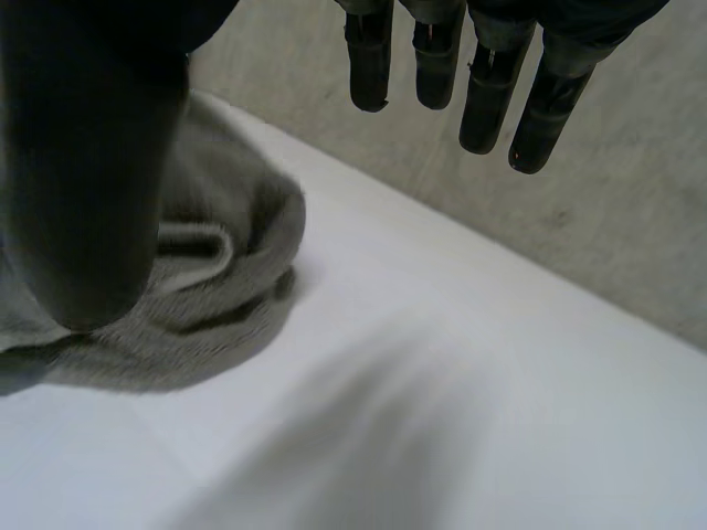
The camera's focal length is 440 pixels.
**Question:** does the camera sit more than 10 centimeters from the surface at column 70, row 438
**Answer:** Yes.

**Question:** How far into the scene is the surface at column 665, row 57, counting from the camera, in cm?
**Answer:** ~48.9 centimeters.

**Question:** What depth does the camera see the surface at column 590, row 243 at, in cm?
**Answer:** ~57.5 centimeters.

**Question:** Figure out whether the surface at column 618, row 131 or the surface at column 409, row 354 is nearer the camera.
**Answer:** The surface at column 409, row 354.

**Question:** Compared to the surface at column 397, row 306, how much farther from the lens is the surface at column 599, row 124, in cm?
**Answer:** ~10.1 centimeters.

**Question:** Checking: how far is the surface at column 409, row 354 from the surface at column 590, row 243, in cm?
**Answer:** ~34.3 centimeters.

